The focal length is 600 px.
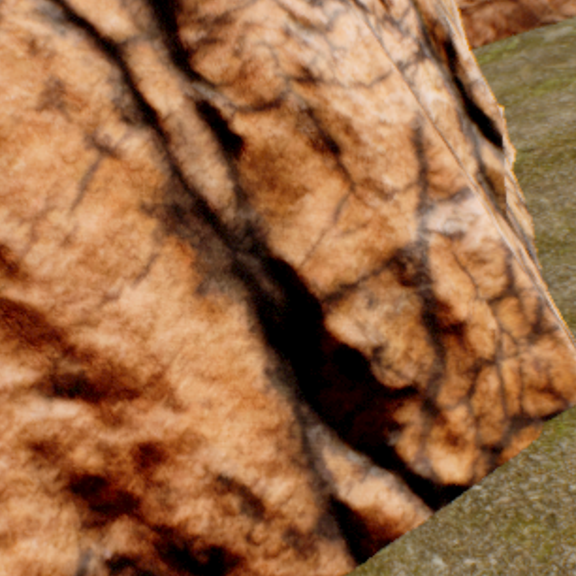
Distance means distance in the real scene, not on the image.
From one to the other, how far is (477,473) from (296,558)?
7.09ft

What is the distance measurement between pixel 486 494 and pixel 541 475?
0.58 m

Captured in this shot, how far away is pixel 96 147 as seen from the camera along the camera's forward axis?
5313 millimetres

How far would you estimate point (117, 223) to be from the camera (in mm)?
5322

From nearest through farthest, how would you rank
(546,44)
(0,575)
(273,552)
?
1. (0,575)
2. (273,552)
3. (546,44)

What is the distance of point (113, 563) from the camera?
16.5 ft

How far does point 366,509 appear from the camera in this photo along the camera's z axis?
6.04 m

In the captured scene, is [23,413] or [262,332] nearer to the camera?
[23,413]

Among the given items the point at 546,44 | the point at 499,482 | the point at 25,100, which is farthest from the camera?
the point at 546,44

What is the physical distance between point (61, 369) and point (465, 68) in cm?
653

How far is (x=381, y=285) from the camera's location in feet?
20.8

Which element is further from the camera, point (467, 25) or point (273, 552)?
point (467, 25)

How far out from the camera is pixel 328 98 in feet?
21.1

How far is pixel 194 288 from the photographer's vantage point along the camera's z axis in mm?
5550

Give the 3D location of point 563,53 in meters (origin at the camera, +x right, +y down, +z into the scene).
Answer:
(6.44, -5.53, 15.86)

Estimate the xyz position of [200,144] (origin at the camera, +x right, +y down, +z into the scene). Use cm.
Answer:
(-85, -134, 571)

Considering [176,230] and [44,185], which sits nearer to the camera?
[44,185]

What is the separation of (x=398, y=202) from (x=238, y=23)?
2.42 m

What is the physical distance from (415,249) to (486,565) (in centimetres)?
314

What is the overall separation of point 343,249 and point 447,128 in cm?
275

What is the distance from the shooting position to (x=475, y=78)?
28.1ft

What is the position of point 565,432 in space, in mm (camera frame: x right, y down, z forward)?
(2922, 1573, 6848)

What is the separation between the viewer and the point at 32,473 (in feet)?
15.7
